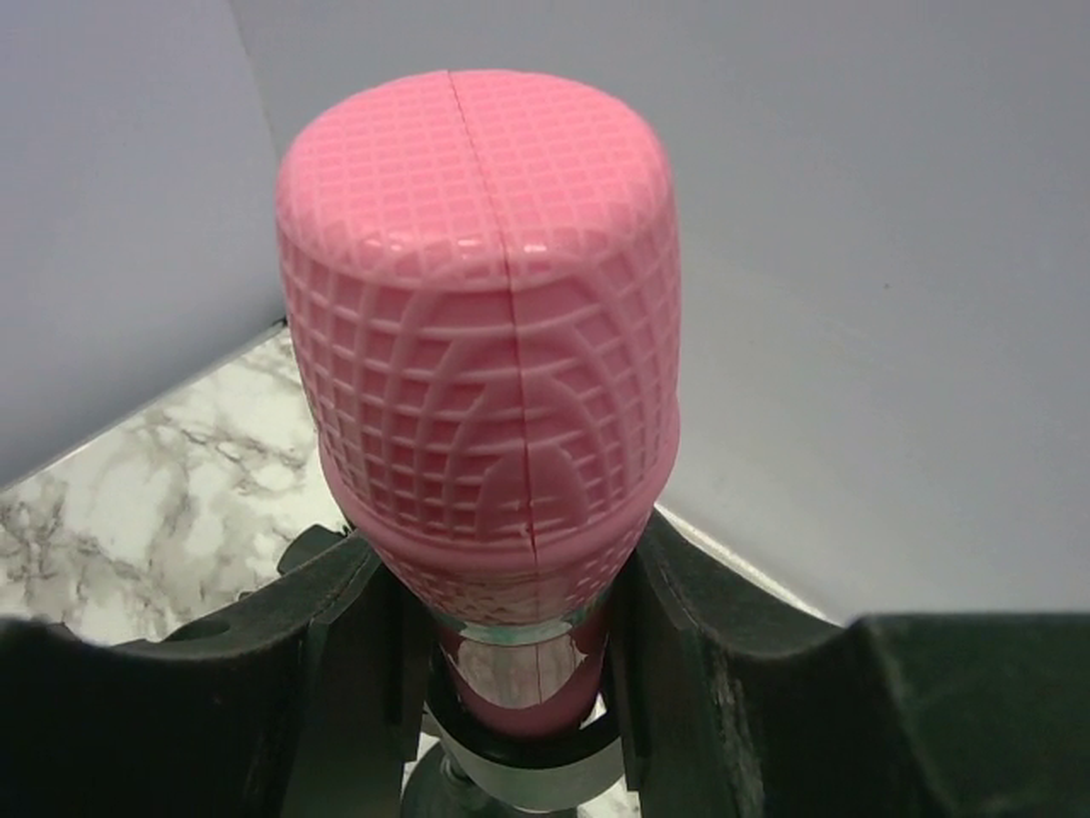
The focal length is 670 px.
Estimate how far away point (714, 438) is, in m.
0.489
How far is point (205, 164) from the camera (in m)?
0.607
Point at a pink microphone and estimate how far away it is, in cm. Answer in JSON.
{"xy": [479, 222], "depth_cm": 6.0}
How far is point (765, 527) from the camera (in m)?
0.504
